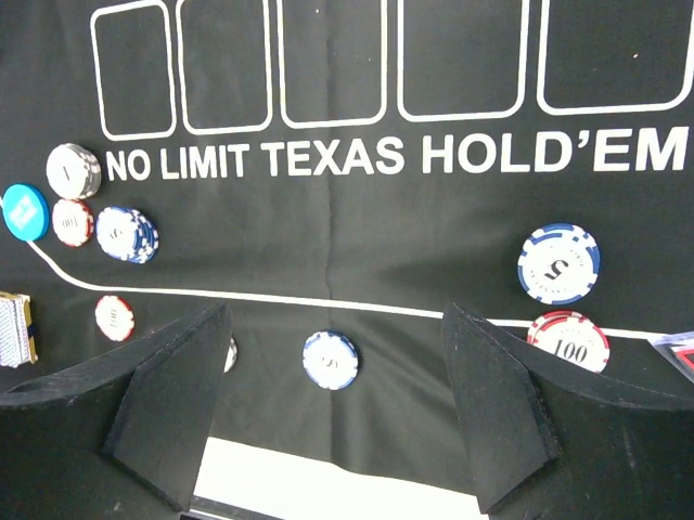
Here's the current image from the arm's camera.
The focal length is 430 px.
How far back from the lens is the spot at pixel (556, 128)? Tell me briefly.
I'd estimate 23.5 cm.
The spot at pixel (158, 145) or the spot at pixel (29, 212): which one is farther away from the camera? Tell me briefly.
That's the spot at pixel (29, 212).
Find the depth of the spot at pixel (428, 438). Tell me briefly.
29.5 cm.
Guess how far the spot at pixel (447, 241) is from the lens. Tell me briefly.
Its depth is about 26.5 cm.
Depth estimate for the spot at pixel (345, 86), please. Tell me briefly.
The camera is 26.7 cm from the spot at pixel (345, 86).
